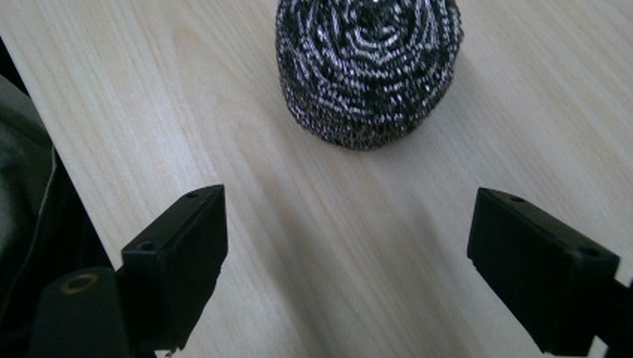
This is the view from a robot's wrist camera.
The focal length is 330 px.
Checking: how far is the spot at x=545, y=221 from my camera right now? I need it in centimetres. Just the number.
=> 7.0
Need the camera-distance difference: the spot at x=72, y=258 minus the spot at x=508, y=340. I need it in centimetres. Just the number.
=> 10.6
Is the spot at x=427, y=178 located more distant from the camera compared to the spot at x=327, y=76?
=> yes
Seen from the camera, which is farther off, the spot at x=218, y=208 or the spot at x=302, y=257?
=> spot at x=302, y=257
